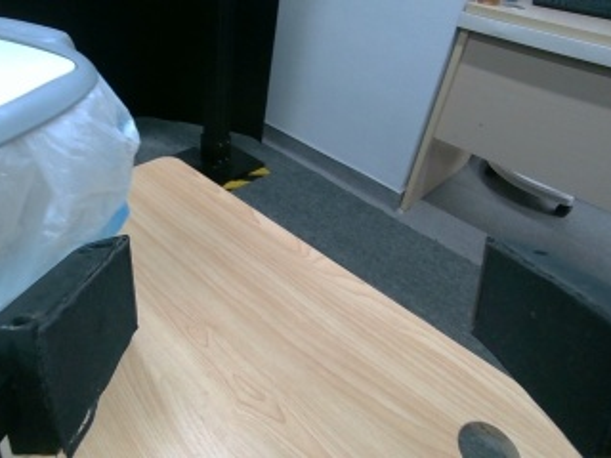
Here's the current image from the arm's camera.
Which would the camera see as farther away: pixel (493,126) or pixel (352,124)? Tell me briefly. Pixel (352,124) is further away.
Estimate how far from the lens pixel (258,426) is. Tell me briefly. Depth: 0.33 m.
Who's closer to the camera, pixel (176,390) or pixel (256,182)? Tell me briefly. Pixel (176,390) is closer to the camera.
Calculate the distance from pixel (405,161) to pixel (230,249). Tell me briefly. They're about 1.21 m apart.
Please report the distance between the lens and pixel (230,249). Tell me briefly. The depth is 0.49 m.
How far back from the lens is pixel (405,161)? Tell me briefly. I'd say 1.57 m.
